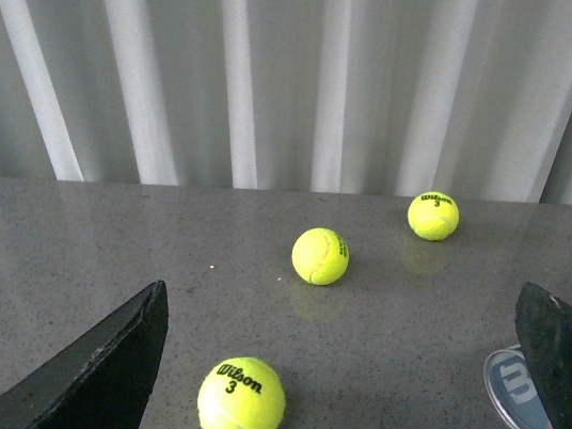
**Question:** Check if the spot at pixel <97, 124> is closer to camera than the spot at pixel <157, 403>. Answer yes or no.
**Answer:** No

**Question:** Guess how far the spot at pixel <534, 334> is from the lens. Use millimeters. Tell me briefly.
**Answer:** I'd estimate 92mm.

**Question:** If you measured from the camera, would the spot at pixel <148, 391> or the spot at pixel <408, 80> be closer? Tell me briefly.
**Answer:** The spot at pixel <148, 391> is the nearer one.

**Question:** I wonder if the spot at pixel <205, 13> is further away from the camera than the spot at pixel <25, 416>. Answer yes or no.
**Answer:** Yes

**Question:** The spot at pixel <25, 416> to the spot at pixel <157, 403>, how far (millimeters)? Tell me briefly.
**Answer:** Looks like 353mm.

